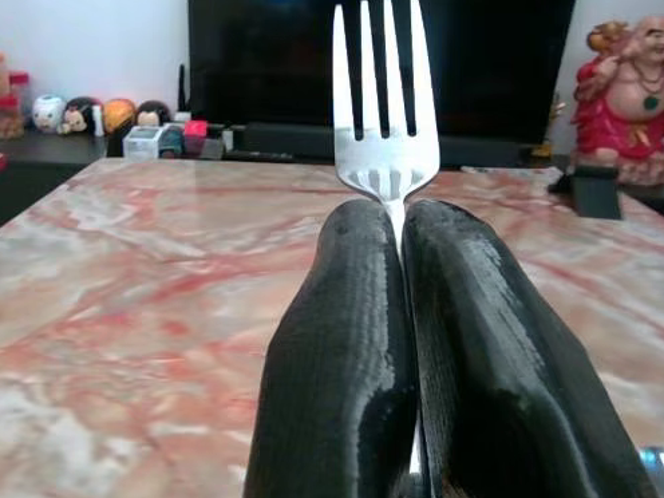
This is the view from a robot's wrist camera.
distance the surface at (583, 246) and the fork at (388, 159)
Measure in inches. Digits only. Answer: 24
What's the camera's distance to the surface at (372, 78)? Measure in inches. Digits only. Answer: 5
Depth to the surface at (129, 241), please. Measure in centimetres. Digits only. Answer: 59
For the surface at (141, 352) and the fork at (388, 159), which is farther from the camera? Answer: surface at (141, 352)
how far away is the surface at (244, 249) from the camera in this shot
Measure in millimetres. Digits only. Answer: 589
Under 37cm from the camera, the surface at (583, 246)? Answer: no
